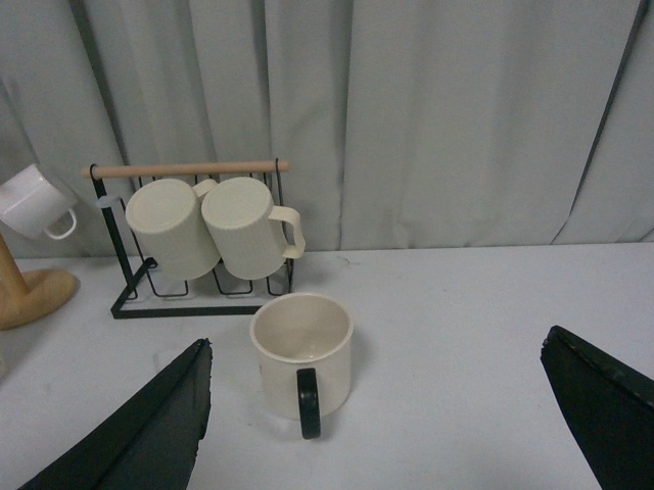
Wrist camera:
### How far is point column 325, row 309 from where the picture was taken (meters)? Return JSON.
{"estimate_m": 0.406}

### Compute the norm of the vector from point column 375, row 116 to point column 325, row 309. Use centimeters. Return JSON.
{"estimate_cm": 24.9}

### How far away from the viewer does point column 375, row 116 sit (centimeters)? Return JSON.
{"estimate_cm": 49.9}

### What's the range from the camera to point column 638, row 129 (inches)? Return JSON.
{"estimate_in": 20.3}

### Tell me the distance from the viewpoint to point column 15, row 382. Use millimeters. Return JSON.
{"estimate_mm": 429}

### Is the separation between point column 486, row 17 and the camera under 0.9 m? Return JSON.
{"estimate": true}

